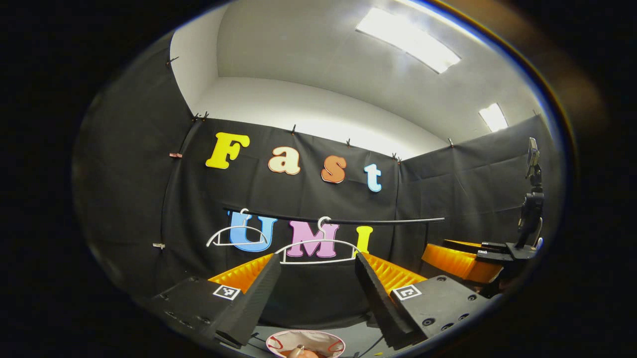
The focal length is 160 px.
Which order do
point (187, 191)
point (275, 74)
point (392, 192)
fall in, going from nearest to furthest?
point (187, 191) < point (392, 192) < point (275, 74)

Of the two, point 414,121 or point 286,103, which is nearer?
point 286,103

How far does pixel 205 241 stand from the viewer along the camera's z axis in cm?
81.1

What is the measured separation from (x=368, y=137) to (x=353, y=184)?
1017 millimetres

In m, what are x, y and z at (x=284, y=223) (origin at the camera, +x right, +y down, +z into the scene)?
(-0.221, 0.317, 1.019)

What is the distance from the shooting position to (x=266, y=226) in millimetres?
974

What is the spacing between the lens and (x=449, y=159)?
959mm

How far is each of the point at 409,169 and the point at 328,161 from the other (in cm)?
72.3

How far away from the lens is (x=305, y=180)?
118.8cm

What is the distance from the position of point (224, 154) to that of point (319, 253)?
1083 millimetres

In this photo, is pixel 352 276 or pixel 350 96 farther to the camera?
pixel 350 96

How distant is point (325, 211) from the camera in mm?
1140

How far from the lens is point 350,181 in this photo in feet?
4.210

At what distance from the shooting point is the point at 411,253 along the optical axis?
1019 millimetres

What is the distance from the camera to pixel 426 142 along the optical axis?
90.26 inches

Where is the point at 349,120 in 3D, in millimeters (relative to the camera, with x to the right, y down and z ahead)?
(426, -941, 1990)

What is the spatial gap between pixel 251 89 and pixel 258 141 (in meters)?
1.406
